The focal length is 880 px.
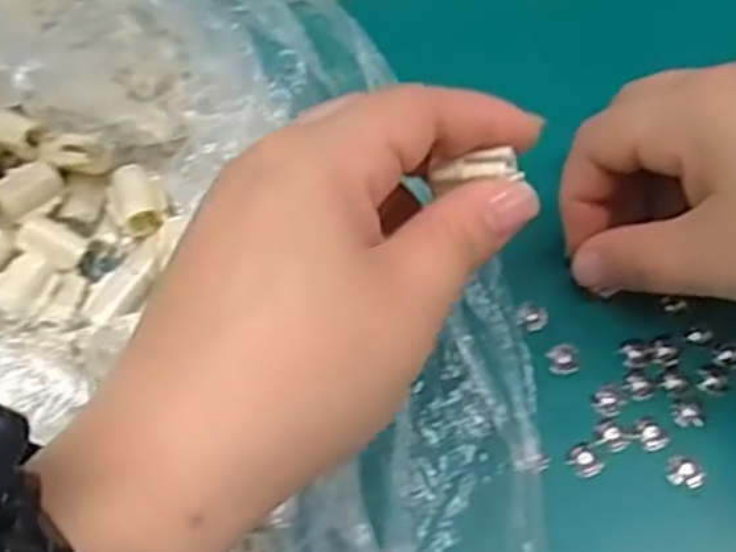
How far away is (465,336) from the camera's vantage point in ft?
0.910

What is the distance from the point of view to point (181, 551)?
0.169 metres

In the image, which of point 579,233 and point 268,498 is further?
point 579,233

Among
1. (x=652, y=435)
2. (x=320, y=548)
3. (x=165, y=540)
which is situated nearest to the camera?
(x=165, y=540)

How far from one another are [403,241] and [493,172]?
3.7 centimetres

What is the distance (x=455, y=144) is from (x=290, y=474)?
0.095 meters

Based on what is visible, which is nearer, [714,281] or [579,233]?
[714,281]

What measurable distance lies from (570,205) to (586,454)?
0.266 feet

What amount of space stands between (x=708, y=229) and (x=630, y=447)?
7.2 centimetres

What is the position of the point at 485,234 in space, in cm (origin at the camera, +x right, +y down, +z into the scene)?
(2.9, -1.0, 22.0)

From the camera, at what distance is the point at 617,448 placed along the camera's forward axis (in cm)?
27.5

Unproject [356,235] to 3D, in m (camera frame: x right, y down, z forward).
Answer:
(-0.003, -0.009, 0.192)

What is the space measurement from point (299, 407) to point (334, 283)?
0.087 ft

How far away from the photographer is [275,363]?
176 millimetres

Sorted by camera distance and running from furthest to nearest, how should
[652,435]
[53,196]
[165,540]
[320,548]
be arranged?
[53,196], [652,435], [320,548], [165,540]

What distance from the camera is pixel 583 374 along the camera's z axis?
29.0cm

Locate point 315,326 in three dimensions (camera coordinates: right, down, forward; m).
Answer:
(-0.011, 0.010, 0.178)

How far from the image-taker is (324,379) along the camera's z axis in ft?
0.586

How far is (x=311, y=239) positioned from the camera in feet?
0.596

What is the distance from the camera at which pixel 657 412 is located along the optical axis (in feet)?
0.922

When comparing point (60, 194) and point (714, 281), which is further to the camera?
point (60, 194)

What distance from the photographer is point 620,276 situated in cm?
27.8
